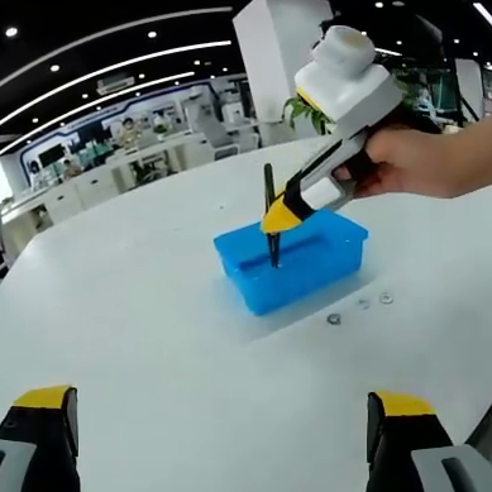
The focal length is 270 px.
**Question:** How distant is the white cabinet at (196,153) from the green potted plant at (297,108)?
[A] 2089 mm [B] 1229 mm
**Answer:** A

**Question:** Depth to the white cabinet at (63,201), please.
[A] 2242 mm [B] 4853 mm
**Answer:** A

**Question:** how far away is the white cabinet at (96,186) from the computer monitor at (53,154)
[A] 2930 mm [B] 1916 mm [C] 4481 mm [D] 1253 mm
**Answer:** A

